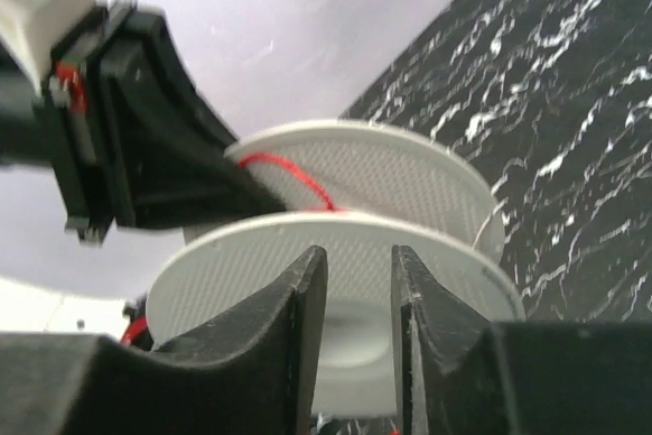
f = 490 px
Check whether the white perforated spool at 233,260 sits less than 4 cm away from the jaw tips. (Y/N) N
